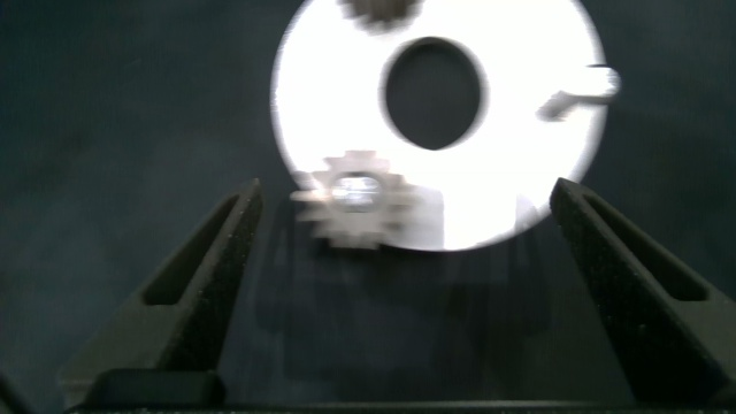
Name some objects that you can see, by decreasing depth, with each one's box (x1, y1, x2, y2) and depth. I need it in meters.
white round plate: [271, 0, 606, 251], 0.160 m
gray plastic gear: [292, 151, 412, 248], 0.135 m

